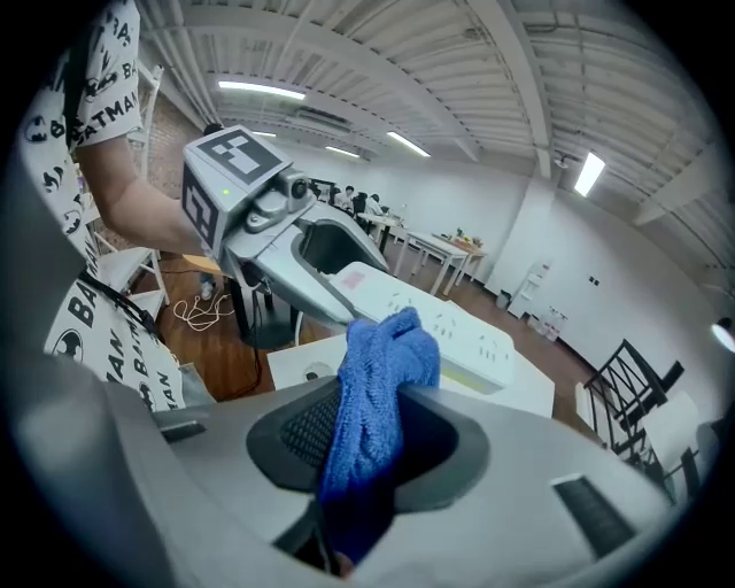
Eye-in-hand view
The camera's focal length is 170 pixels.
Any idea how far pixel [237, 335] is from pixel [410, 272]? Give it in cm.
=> They're about 291.7 centimetres apart.
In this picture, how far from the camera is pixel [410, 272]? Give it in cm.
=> Around 329.3 centimetres.
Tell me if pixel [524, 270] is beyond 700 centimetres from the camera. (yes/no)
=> no
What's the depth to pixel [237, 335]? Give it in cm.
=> 121.4 centimetres from the camera.
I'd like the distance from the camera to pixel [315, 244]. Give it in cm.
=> Roughly 17.6 centimetres from the viewpoint.
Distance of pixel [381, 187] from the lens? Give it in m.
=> I'd estimate 5.209 metres.
